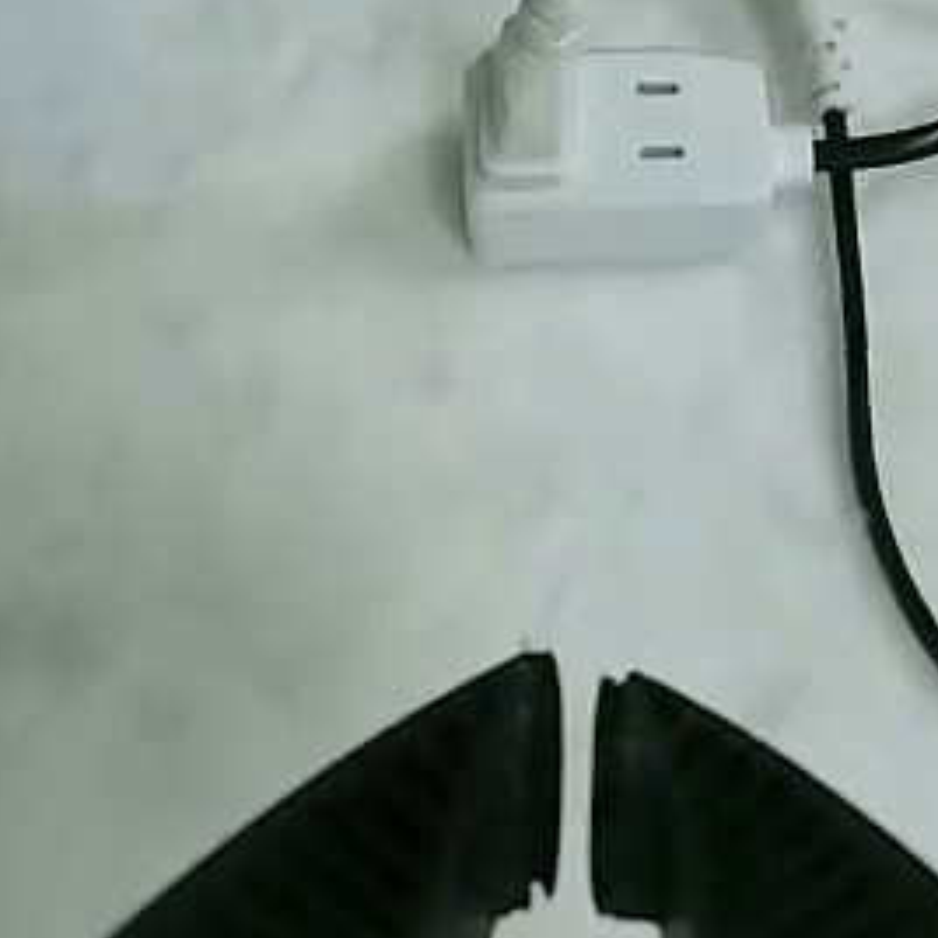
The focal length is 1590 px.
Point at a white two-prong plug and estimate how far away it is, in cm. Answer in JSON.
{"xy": [610, 159], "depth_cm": 25.9}
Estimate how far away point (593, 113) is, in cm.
25.9
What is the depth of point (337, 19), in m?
0.289
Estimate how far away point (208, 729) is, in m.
0.232
